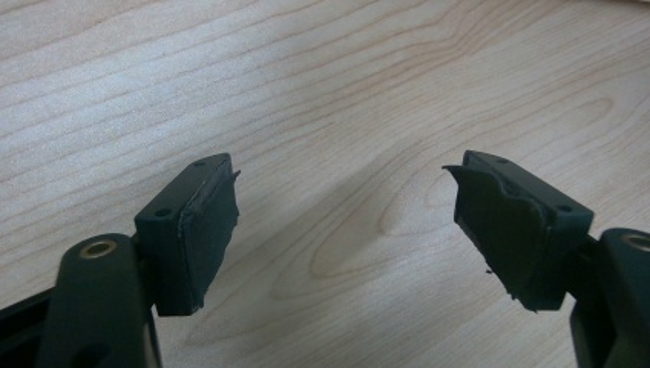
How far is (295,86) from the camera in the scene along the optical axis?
0.129m

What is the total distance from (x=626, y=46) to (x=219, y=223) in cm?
20.5

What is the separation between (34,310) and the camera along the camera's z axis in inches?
2.43

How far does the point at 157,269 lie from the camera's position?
0.071 meters

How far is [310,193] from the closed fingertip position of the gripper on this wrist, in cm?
2.2

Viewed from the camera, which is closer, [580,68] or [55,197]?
[55,197]

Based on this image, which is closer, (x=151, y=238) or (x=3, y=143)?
(x=151, y=238)

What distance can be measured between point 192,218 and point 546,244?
7.6 cm

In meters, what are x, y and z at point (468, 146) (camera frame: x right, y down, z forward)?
(0.060, -0.016, 0.140)

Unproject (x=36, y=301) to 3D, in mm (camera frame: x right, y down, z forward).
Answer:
(-55, 22, 63)

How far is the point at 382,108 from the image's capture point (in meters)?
0.135

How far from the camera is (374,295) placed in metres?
0.125

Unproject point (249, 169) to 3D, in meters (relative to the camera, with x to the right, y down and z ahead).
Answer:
(-0.028, -0.005, 0.123)

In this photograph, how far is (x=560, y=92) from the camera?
5.96 inches

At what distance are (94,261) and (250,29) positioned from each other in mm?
100

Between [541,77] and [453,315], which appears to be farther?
[541,77]

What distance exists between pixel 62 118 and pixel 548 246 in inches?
5.87

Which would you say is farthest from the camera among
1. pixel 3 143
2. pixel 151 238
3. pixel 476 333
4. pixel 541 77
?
pixel 541 77

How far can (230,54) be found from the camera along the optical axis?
0.415ft

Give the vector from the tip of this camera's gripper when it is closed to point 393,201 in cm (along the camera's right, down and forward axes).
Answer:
(2.2, 1.1, 2.3)

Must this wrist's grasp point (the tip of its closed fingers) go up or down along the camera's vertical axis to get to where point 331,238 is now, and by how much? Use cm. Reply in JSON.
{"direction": "down", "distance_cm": 2.5}

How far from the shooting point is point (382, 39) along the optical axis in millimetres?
139

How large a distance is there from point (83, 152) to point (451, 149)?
138 millimetres

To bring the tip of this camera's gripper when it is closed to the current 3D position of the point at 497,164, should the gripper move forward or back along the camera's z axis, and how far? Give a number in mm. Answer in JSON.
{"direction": "back", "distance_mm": 17}

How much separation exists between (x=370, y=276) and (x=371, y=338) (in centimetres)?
2.2

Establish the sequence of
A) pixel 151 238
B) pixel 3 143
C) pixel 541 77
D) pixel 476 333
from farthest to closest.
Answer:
pixel 541 77 > pixel 476 333 > pixel 3 143 > pixel 151 238

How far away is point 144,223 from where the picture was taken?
6.9cm
